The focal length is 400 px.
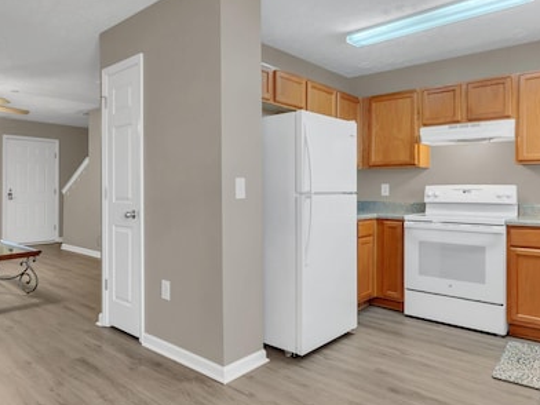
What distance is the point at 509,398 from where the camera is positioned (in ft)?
7.87

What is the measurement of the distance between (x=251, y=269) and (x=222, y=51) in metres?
1.40

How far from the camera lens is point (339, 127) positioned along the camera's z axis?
3133 mm

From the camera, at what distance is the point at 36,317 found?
11.4 ft

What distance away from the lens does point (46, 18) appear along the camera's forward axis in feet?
9.82

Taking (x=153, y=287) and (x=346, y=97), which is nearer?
(x=153, y=287)

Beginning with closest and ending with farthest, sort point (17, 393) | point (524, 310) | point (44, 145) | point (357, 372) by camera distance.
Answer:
point (17, 393)
point (357, 372)
point (524, 310)
point (44, 145)

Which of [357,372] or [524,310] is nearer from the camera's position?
[357,372]

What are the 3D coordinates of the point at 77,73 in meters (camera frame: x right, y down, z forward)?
(-2.26, -1.51, 4.47)

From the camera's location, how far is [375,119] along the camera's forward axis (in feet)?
14.6

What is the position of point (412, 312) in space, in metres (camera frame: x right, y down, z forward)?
(1.28, 0.99, 3.79)

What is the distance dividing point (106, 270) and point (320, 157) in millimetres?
2011

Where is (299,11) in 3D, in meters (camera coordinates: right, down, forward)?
(0.22, -1.44, 2.99)

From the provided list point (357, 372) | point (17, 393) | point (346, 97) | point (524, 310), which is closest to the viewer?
point (17, 393)

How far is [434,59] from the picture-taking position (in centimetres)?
416

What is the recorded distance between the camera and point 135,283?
3025 mm

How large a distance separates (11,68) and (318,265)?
395cm

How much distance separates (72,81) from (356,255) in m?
3.99

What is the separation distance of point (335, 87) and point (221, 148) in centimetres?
251

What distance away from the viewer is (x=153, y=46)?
2.82 m

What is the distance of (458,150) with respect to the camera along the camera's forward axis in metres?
4.21

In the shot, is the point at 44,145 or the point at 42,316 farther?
the point at 44,145

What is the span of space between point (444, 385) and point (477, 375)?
0.30 m
